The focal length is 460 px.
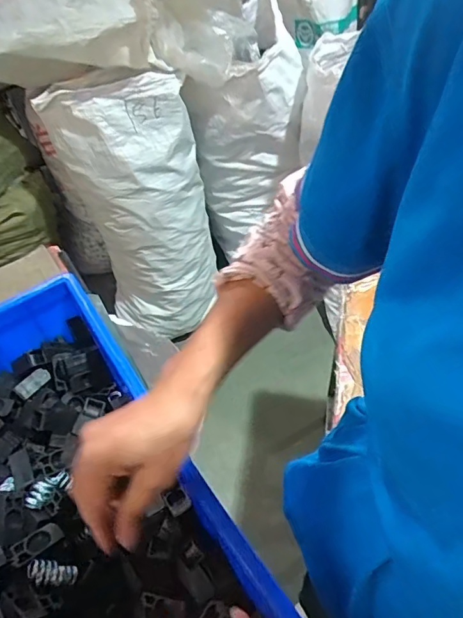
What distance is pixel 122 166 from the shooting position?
111.3 centimetres

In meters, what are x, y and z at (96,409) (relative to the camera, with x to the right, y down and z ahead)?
(-0.139, 0.104, 0.481)

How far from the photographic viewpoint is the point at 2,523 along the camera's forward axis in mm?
426

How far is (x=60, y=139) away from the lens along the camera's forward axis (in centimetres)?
97.6

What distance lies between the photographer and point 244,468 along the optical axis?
1364 mm

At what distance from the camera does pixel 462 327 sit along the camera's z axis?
194mm

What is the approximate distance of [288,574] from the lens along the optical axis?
1.144m

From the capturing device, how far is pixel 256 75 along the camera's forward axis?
119.2 centimetres

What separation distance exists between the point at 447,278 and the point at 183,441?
21.2cm

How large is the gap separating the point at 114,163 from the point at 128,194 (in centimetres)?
9.6

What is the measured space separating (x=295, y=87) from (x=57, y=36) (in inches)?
27.71

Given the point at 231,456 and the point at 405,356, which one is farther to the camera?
the point at 231,456

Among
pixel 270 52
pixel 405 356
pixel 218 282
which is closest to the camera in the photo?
pixel 405 356

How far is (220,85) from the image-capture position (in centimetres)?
121.1

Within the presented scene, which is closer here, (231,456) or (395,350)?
(395,350)

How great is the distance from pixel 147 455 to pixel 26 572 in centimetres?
17.6

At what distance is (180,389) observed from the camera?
1.112 feet

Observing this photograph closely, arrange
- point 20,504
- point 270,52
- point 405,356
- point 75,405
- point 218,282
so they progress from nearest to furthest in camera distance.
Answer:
point 405,356
point 218,282
point 20,504
point 75,405
point 270,52

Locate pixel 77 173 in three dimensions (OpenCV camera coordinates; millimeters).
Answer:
(-353, -312, 1066)

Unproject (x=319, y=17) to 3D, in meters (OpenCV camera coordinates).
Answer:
(0.333, -1.104, 1.762)

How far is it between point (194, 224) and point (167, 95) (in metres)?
0.391

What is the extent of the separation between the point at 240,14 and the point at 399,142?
1.358m

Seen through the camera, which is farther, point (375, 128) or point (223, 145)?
point (223, 145)
